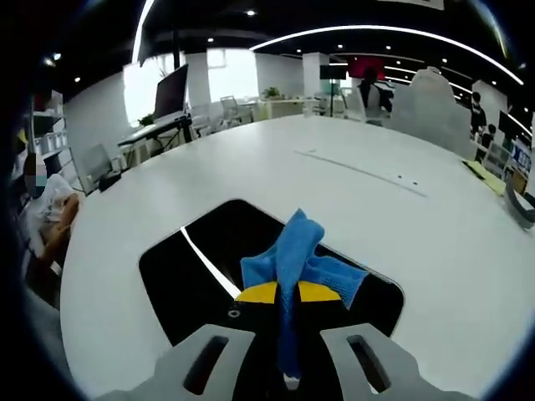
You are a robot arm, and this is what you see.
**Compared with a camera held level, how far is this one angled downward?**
~34°.

